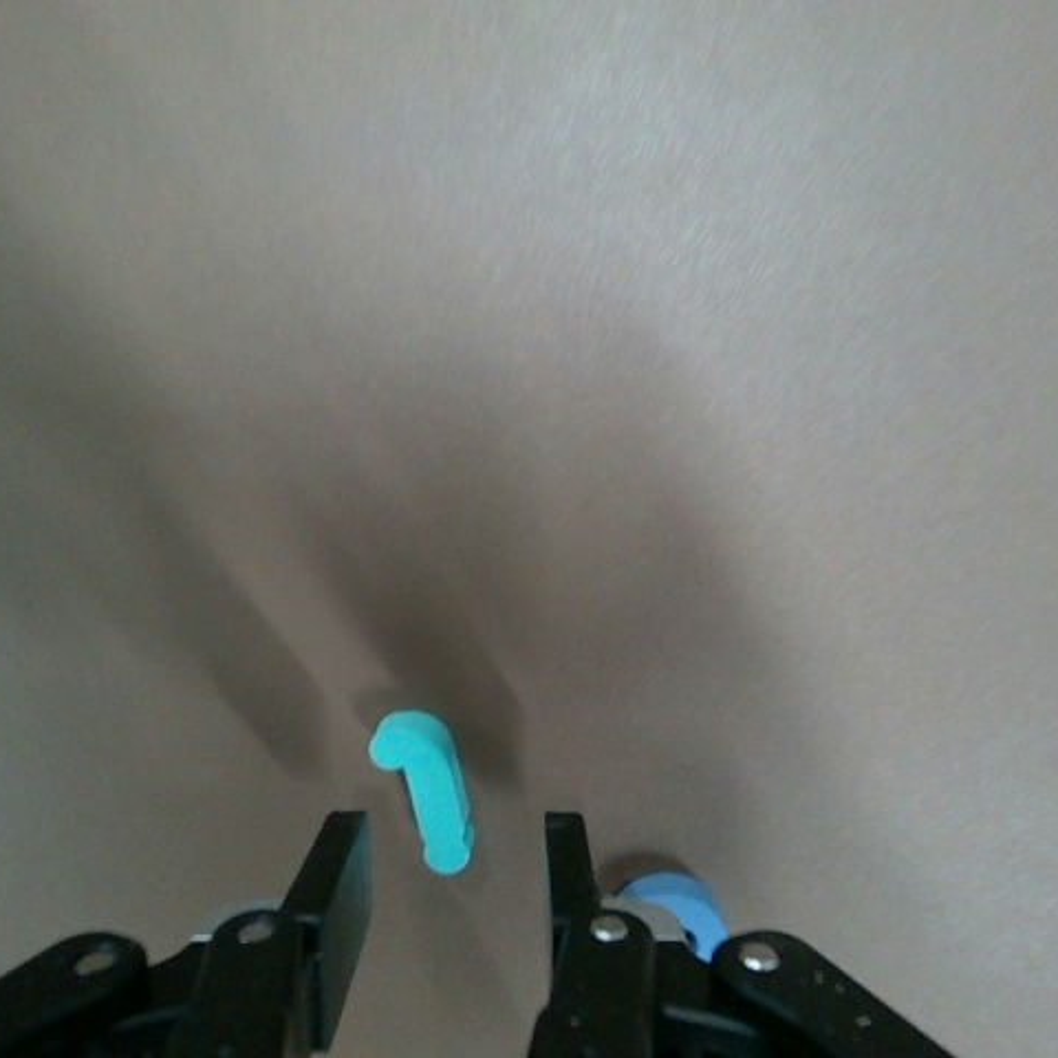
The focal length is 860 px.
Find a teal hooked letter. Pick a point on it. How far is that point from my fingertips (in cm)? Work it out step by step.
Where the fingertips would meet: pixel (453, 861), depth ~ 16.4 cm
Teal hooked letter: pixel (424, 787), depth ~ 16.6 cm
Ahead = object depth - fingertip depth = 16.6 - 16.4 = 0.2 cm
Right of the fingertips ~ -0.6 cm
Down from the fingertips ~ -1.4 cm
Straight-line distance = sqrt(ahead**2 + right**2 + down**2) = sqrt(0.2**2 + (-0.6)**2 + (-1.4)**2) = 1.5 cm
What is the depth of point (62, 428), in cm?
16.3
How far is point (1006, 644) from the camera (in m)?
0.159
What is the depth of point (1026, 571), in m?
0.156
